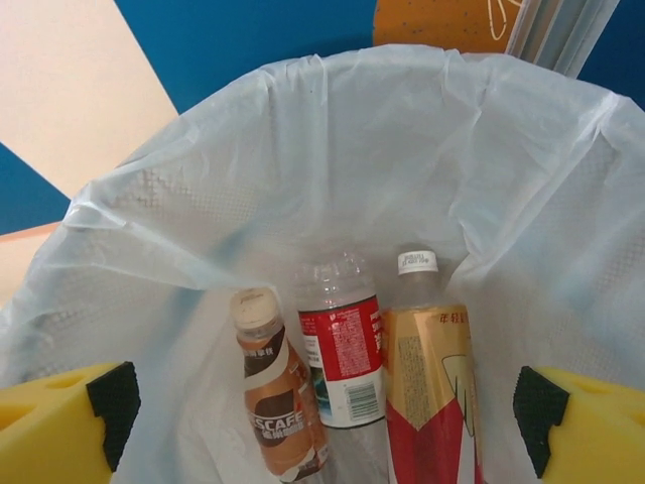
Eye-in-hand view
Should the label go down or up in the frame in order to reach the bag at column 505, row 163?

up

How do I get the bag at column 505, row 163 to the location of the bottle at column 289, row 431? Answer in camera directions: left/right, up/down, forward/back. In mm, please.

left by 113 / down by 178 / forward by 97

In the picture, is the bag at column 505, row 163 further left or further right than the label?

right

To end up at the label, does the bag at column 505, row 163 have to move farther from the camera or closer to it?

farther

